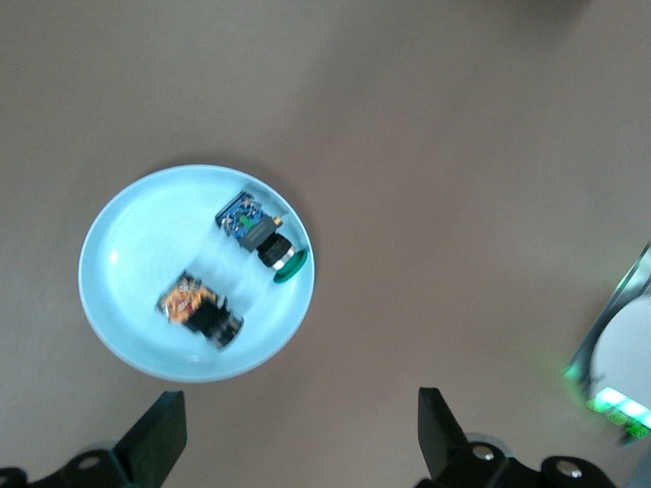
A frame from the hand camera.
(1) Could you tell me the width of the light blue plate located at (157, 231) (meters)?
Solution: 0.184
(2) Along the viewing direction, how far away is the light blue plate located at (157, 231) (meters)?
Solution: 0.319
